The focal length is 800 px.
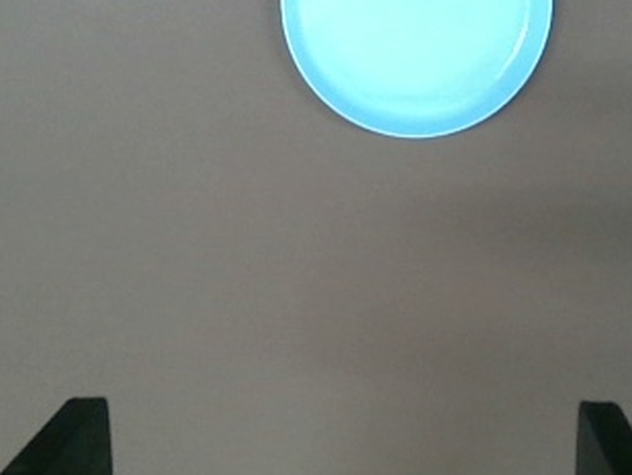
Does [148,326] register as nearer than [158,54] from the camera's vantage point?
No

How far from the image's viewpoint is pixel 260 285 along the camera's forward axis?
2.026 feet

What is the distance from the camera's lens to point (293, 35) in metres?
0.544

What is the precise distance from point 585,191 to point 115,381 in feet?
1.285

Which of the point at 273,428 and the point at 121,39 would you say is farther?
the point at 273,428

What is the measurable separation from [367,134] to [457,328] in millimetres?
166

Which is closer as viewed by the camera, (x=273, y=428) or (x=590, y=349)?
(x=590, y=349)

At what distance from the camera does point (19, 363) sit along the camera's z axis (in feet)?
2.155

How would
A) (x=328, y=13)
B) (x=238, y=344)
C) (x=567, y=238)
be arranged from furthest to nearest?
(x=238, y=344) → (x=567, y=238) → (x=328, y=13)

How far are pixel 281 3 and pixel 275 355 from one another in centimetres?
26.8

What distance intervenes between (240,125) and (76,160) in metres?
0.125

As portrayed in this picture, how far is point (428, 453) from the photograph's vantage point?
0.647 meters

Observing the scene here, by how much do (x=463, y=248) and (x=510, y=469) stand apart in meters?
0.189

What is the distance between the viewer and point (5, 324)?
2.126ft

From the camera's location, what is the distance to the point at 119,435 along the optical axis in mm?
668

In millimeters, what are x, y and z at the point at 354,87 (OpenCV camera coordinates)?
(28, -107, 559)

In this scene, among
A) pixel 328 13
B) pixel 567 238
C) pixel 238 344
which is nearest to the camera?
pixel 328 13

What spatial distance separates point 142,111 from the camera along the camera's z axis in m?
0.586

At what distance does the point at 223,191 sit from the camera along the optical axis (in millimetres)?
598

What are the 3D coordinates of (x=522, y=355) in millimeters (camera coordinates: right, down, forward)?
(160, 90, 614)

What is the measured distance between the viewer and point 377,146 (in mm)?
576

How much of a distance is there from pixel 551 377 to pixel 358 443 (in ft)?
0.526

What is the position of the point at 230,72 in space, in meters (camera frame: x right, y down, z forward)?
(-0.061, -0.119, 0.570)
